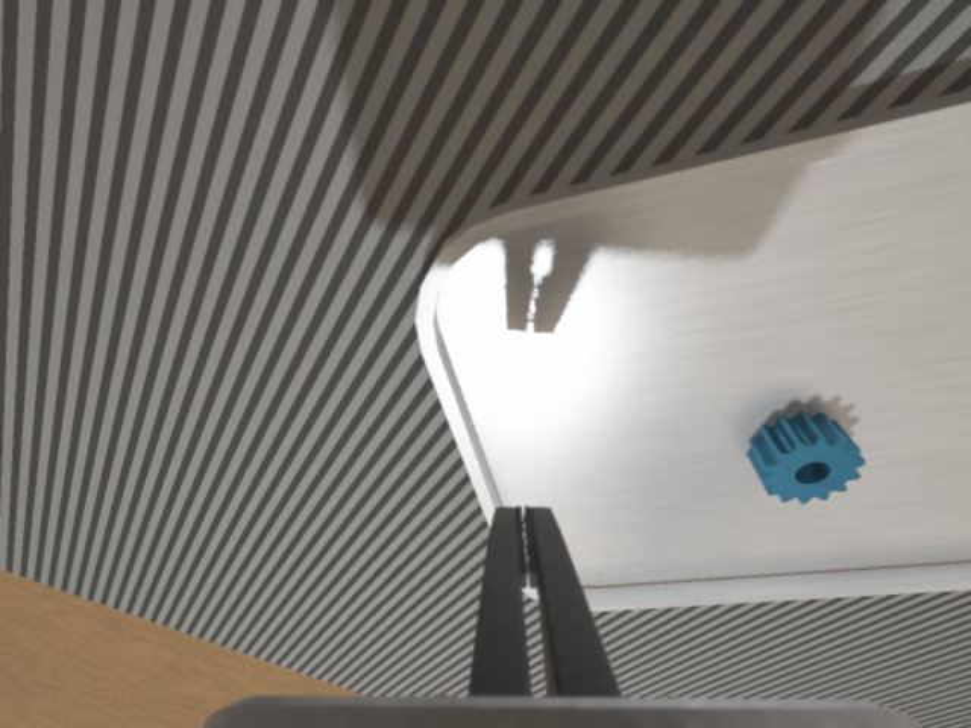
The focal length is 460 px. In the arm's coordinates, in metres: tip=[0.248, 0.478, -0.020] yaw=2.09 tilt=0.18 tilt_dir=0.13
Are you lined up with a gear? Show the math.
Gear: at (801, 448)
Where the gripper would land: (524, 397)
Offset right in the picture ≈ 0.100 m
Offset up in the picture ≈ -0.005 m
Picture right, in the arm's axes = (cos(yaw), sin(yaw)) = (cos(2.09), sin(2.09)) = (-0.496, 0.868)
Picture up, in the arm's axes = (-sin(yaw), cos(yaw)) = (-0.868, -0.496)
Move = offset right × picture right + offset up × picture up = 0.100 × (-0.496, 0.868) + (-0.005) × (-0.868, -0.496) = (-0.045, 0.089) m
New position = tip + move = (0.248, 0.478) + (-0.045, 0.089) = (0.203, 0.567) m
Distance to move = √((-0.045)² + 0.089²) = 0.100 m
Lined up (within 0.02 m)? 0.100 ≥ 0.02, so no
